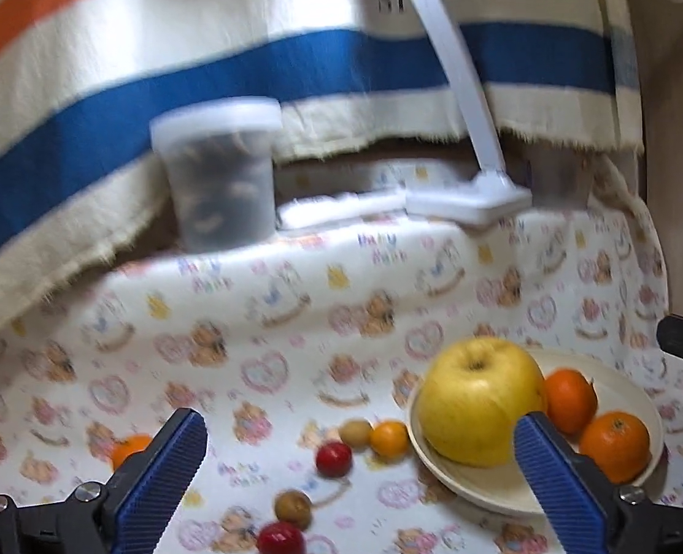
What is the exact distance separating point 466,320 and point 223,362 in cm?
20.4

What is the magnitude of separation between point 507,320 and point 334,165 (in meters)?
0.232

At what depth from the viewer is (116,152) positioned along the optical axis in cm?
21.9

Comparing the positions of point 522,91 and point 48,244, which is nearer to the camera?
point 48,244

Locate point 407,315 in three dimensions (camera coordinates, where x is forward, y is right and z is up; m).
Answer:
(0.298, 0.053, -0.031)

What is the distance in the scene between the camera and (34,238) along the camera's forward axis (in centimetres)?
18.6

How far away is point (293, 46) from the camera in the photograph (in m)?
0.268

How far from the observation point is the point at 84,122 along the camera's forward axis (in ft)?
0.626

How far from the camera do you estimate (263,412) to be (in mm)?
277

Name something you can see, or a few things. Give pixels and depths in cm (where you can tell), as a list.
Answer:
- striped towel (53,79)
- lidded clear container (218,178)
- white desk lamp (473,199): 29.0 cm
- big yellow apple (479,401): 18.9 cm
- cream plate (632,398): 22.2 cm
- small orange citrus (388,438): 23.6 cm

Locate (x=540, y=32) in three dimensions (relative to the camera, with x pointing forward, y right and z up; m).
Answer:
(0.248, 0.172, 0.222)

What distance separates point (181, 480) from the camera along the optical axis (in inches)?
3.41

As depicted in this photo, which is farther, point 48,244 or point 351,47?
point 351,47

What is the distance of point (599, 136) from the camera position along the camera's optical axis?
271 millimetres

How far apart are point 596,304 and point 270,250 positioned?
32.6 cm

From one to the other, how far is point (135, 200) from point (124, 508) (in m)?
0.237

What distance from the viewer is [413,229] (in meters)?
0.293

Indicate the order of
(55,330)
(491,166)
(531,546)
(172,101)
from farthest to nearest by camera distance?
1. (491,166)
2. (172,101)
3. (55,330)
4. (531,546)
